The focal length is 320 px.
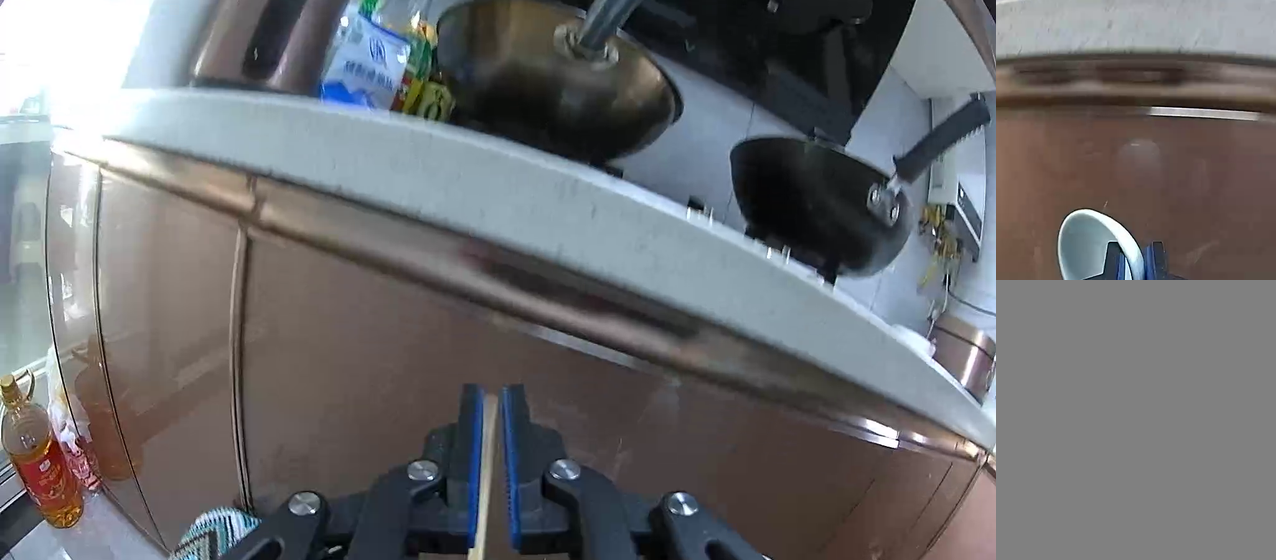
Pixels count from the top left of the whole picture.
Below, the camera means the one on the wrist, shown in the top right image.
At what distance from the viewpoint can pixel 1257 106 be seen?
0.20 metres

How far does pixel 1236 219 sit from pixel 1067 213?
11.9 centimetres

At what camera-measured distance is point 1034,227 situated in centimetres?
22.9

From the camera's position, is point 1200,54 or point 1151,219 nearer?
point 1200,54

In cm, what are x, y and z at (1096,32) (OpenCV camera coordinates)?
(-2.4, -6.7, 19.4)

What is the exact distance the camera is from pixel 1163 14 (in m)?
0.19

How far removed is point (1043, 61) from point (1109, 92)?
5.0cm

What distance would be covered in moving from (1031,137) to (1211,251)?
14.9 cm

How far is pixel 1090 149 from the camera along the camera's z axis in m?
0.21

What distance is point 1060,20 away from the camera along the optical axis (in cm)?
19.6

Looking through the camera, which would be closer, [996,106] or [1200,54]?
[1200,54]

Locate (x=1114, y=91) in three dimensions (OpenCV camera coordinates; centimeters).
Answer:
(-1.4, -3.1, 20.4)

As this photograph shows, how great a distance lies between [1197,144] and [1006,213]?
15.0cm

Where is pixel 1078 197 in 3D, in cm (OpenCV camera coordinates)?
(-4.0, 4.0, 22.0)

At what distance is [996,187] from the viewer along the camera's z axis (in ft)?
0.74

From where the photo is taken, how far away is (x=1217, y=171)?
0.677 feet

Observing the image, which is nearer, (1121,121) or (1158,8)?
(1158,8)

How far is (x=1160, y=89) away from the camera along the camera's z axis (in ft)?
0.66

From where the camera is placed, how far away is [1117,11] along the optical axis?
191 millimetres

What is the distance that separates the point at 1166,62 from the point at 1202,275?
0.15 m
